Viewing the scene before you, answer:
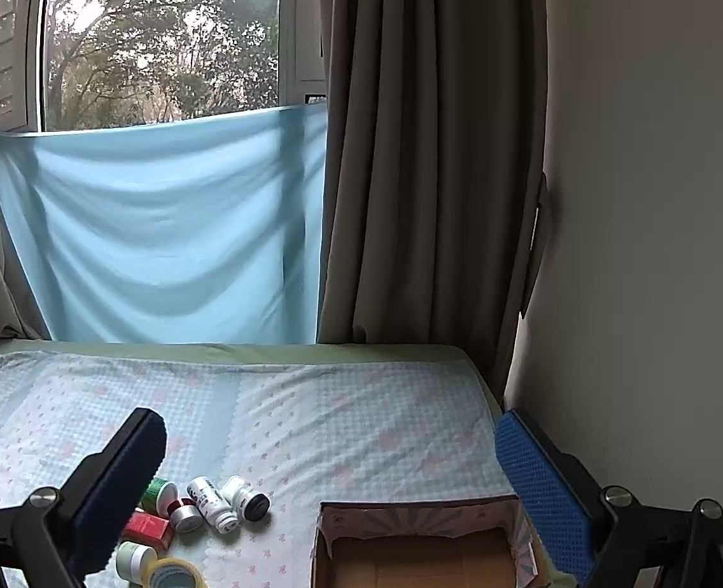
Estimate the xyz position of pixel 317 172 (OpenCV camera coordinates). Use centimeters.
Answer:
(-12.3, -35.0, 108.2)

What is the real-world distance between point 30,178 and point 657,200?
1.686 metres

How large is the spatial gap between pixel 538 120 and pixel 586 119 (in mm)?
143

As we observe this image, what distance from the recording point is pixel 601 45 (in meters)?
0.565

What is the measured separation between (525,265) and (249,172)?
0.796m

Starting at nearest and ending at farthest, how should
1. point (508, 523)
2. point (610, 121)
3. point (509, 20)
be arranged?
1. point (508, 523)
2. point (610, 121)
3. point (509, 20)

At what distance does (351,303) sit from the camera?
1045mm

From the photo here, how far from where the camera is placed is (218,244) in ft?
3.680

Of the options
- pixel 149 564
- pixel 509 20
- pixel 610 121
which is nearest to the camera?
pixel 149 564

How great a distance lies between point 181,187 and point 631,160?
1.138 metres

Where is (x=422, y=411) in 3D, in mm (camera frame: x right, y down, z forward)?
(136, 253, 814)

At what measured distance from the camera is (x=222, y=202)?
1073 millimetres

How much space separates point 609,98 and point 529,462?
801 mm

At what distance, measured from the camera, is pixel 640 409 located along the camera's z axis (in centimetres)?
55.4

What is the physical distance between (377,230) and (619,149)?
0.594 m

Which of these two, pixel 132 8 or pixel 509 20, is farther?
pixel 132 8

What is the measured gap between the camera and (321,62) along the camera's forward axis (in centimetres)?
95.2

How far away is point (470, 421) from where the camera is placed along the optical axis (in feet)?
2.569

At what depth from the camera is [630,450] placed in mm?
562

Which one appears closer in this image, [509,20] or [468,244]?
[509,20]

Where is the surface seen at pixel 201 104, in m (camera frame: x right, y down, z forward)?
(-0.462, -0.567, 0.989)

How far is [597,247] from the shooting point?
705 millimetres

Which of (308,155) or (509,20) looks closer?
(509,20)
